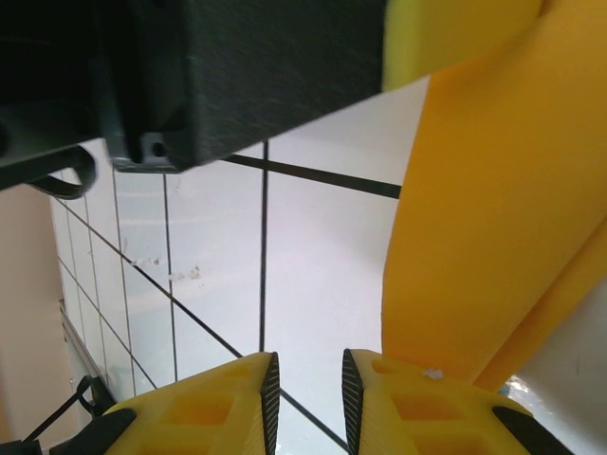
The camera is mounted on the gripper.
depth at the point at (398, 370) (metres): 0.076
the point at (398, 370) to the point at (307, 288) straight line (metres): 0.070
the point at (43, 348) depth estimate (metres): 0.626
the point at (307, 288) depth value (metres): 0.144
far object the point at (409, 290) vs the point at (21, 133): point at (409, 290)
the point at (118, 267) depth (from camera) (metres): 0.331
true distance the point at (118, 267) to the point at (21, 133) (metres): 0.296
